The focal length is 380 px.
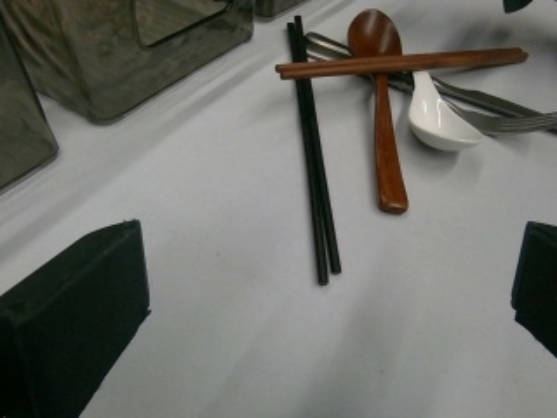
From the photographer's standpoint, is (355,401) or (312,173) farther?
(312,173)

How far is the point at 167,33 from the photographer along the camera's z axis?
216mm

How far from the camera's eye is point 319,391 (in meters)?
0.134

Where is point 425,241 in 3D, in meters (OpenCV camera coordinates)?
(0.072, 0.016, 0.182)

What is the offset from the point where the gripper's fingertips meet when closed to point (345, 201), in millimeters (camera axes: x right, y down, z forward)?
(20, -12, 81)

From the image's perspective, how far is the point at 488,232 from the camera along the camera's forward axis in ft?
0.621

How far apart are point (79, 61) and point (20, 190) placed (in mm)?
67

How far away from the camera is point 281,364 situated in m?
0.139

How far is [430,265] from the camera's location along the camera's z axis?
17.3cm

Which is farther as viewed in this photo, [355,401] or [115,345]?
[355,401]

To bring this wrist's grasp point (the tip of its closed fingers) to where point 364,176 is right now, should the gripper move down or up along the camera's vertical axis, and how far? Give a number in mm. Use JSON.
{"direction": "up", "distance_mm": 25}

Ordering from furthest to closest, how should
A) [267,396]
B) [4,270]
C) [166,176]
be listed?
[166,176], [4,270], [267,396]

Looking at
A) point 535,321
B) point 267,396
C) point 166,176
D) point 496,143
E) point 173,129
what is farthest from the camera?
point 496,143

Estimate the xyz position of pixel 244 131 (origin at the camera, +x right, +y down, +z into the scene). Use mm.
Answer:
(-19, -45, 221)

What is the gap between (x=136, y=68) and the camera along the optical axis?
0.209 meters

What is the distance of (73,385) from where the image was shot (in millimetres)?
65

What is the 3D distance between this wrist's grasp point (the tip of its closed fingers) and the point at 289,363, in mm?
57

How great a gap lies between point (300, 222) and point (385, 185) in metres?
0.050

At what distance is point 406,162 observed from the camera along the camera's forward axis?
218 mm

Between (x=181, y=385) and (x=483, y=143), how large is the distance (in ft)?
0.727

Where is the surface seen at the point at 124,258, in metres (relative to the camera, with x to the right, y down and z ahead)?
(-0.031, 0.010, 0.078)

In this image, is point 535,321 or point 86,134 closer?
point 535,321

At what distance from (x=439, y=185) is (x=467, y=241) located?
0.038m

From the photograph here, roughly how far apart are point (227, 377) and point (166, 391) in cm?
2.1

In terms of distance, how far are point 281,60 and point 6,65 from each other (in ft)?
0.569

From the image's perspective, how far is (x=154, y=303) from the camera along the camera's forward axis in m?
0.149

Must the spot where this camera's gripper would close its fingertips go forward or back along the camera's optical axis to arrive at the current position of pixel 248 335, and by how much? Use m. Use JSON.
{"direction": "forward", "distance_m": 0.032}
